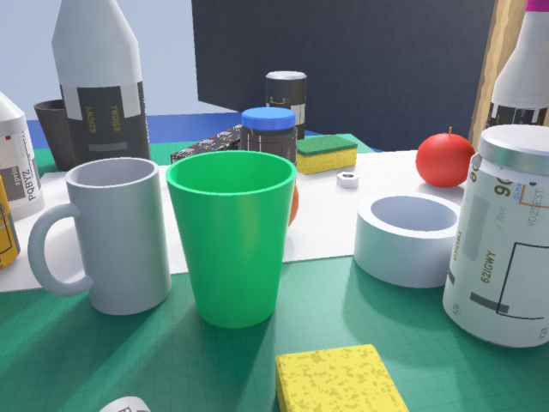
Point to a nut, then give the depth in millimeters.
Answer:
(347, 180), 566 millimeters

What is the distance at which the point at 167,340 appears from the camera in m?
0.310

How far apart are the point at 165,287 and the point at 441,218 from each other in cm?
26.2

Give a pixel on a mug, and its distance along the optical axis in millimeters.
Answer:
(111, 236), 305 millimeters

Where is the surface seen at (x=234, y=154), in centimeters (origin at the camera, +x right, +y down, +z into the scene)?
(-3.2, -4.1, 34.4)

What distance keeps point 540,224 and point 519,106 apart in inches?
11.15

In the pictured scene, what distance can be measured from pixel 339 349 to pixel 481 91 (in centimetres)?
76.2

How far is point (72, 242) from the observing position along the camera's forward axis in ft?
1.431

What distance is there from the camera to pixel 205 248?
0.944ft

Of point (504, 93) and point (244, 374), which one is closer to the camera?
point (244, 374)

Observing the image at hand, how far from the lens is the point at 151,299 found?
1.112ft

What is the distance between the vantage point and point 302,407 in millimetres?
221

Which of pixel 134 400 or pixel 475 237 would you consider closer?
pixel 134 400

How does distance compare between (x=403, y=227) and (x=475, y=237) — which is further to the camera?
(x=403, y=227)

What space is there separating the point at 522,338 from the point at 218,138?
1.567 ft

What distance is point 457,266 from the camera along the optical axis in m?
0.312

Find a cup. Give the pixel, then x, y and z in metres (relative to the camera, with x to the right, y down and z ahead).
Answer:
[232,231], at (-0.027, 0.016, 0.277)

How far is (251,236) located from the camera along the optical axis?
28.3cm

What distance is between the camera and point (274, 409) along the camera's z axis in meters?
0.257

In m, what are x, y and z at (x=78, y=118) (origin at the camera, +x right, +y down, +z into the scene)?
(-0.182, -0.082, 0.403)
